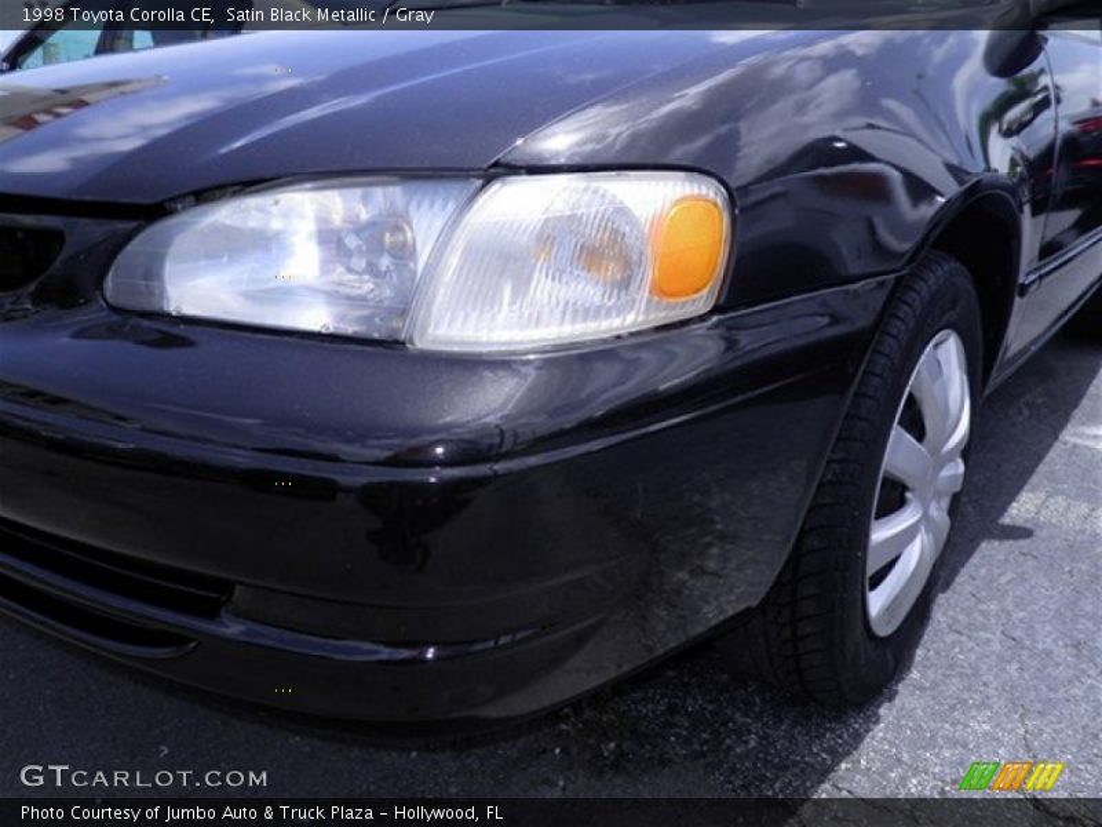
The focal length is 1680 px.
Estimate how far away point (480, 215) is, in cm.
164.5
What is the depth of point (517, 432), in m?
1.56
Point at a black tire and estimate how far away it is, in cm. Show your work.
Location: (842, 513)
Edge pixels: (805, 695), (937, 252)
Size in pixels = sqrt((937 - 805)^2 + (695 - 252)^2) = 462 px
Physical size ≈ 52.5 cm
Distance from the camera = focal length * physical size / size in pixels = 1680 * 52.5 / 462 = 190.9 cm
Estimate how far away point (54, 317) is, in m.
1.75
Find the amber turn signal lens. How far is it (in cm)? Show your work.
Location: (688, 248)
Edge pixels: (671, 299), (704, 199)
Size in pixels = sqrt((704 - 671)^2 + (299 - 199)^2) = 105 px
Physical size ≈ 10.5 cm
Distance from the camera = focal length * physical size / size in pixels = 1680 * 10.5 / 105 = 168.0 cm
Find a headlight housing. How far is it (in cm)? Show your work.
Location: (441, 261)
Edge pixels: (110, 272), (728, 250)
Size in pixels = sqrt((728 - 110)^2 + (272 - 250)^2) = 618 px
Physical size ≈ 60.9 cm
Distance from the camera = focal length * physical size / size in pixels = 1680 * 60.9 / 618 = 165.6 cm
